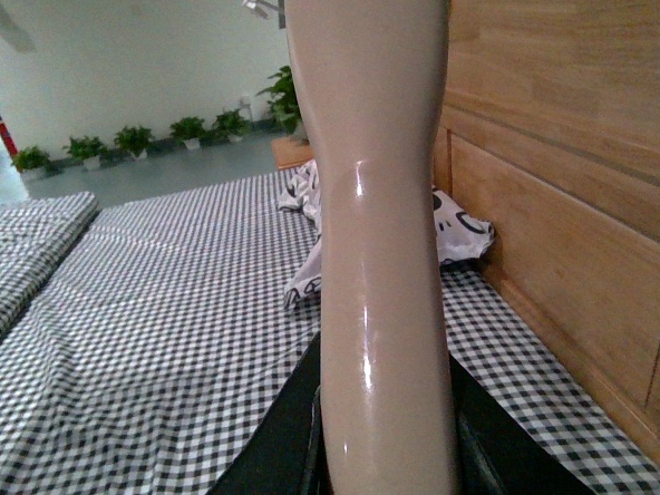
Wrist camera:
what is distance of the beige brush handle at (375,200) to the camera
8.6 centimeters
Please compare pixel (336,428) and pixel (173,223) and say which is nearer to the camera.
pixel (336,428)
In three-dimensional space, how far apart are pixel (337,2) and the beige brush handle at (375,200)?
4.7 centimeters
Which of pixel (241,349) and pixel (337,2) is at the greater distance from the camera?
pixel (241,349)
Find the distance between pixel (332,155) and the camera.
9.3 centimeters
